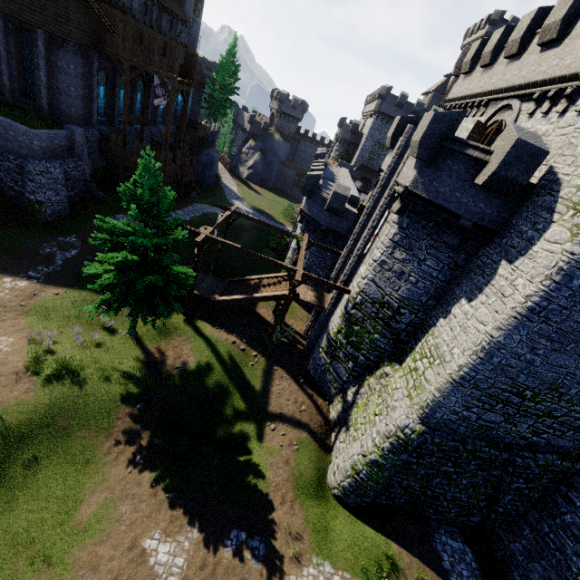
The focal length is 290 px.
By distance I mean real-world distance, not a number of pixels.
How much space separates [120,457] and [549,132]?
75.4ft

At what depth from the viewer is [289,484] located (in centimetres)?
1434

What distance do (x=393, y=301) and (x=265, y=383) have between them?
31.1 ft

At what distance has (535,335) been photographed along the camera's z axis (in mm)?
10281

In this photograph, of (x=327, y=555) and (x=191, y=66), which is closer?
(x=327, y=555)

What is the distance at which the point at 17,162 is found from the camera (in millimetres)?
21391

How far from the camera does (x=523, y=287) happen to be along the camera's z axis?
10211 mm

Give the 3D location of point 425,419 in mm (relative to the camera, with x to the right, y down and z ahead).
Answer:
(6128, 5841, 13117)

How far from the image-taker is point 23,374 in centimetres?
1385

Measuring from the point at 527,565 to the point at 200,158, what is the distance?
52.2 meters

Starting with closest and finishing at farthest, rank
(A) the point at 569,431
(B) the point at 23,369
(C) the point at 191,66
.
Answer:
(A) the point at 569,431 → (B) the point at 23,369 → (C) the point at 191,66

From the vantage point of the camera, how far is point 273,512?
519 inches

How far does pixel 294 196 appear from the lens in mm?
64062

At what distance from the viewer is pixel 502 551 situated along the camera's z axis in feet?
46.2

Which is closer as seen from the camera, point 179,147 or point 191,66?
point 191,66

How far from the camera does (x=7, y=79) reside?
74.8 ft

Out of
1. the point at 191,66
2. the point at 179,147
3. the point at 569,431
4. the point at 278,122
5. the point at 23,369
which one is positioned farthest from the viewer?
the point at 278,122

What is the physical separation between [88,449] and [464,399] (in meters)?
16.6

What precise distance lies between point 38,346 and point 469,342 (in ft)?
69.0

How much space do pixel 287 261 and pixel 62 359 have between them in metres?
19.8

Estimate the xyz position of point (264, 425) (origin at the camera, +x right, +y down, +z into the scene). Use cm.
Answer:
(-147, 769, 1647)

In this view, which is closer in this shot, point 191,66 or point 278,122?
point 191,66

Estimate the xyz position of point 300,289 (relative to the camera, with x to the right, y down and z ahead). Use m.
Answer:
(0.77, -0.03, 21.45)
